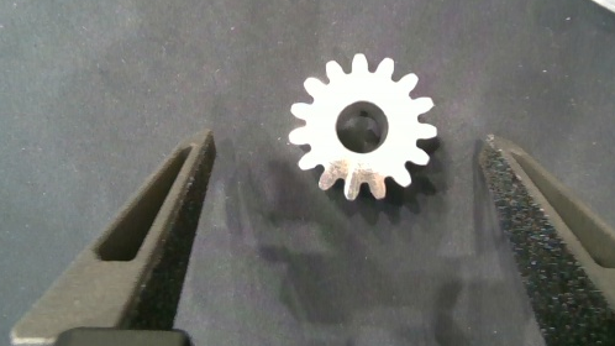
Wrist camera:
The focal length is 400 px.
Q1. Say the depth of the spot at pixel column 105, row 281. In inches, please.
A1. Roughly 2.8 inches.

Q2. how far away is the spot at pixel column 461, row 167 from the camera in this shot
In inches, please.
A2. Roughly 5.6 inches.

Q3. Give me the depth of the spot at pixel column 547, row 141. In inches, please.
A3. Roughly 5.5 inches.

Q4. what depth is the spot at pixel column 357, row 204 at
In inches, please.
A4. Roughly 5.7 inches.

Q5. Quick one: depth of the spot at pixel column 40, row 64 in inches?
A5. Roughly 5.8 inches.

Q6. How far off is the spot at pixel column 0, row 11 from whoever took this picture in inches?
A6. Roughly 5.8 inches.

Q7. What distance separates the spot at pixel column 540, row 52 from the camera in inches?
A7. Roughly 5.4 inches.

